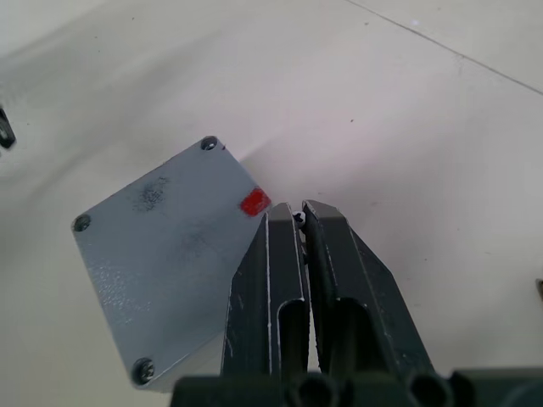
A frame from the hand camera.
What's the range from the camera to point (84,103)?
Its depth is about 10.4in.
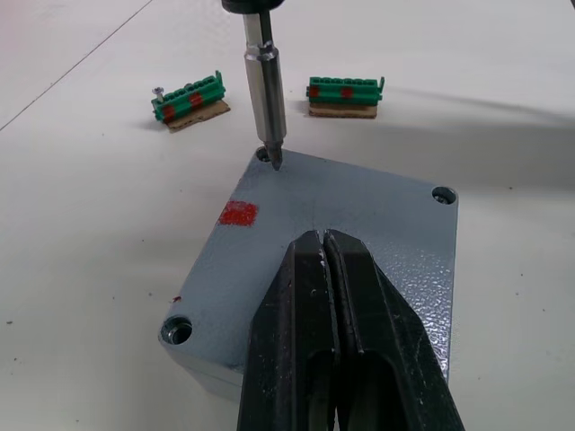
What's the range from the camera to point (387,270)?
Its depth is about 3.8in.
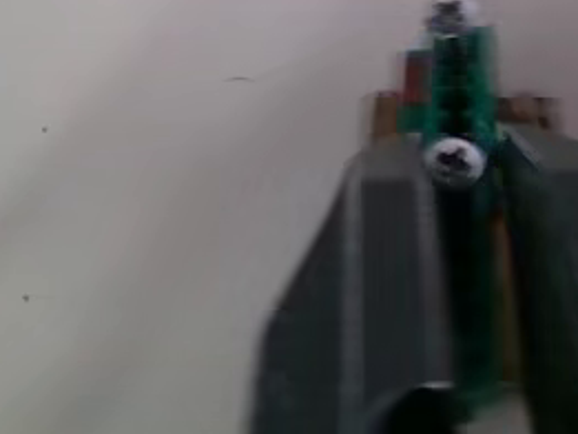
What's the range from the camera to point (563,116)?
Its depth is about 4.4in.
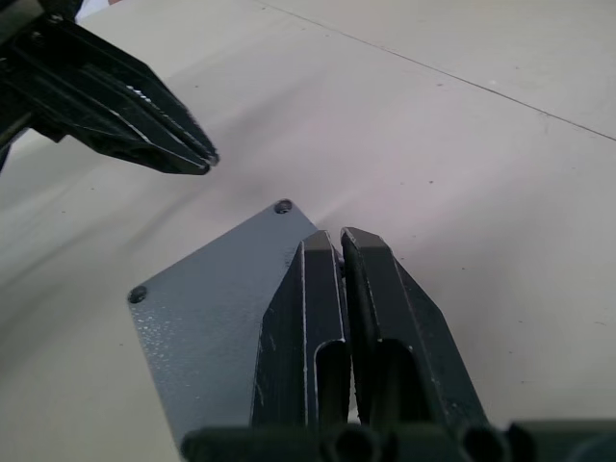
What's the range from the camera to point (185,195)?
Its depth is about 10.2in.
